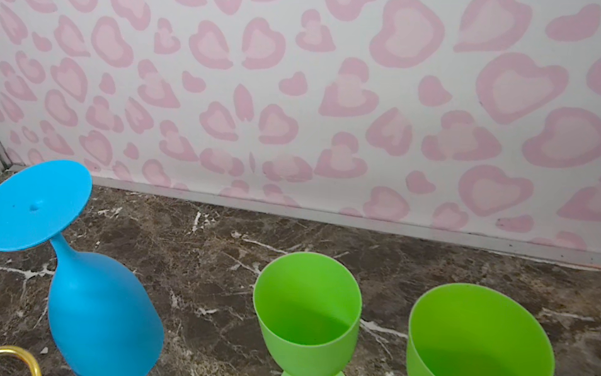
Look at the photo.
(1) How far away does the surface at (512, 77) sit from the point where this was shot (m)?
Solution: Depth: 0.492 meters.
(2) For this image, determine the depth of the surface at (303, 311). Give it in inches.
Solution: About 15.7 inches.
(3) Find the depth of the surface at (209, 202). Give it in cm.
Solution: Its depth is about 67.3 centimeters.
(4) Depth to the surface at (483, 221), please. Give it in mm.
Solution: About 613 millimeters from the camera.
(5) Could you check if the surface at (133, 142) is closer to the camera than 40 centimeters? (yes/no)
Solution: no
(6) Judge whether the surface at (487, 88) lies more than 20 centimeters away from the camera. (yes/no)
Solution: yes
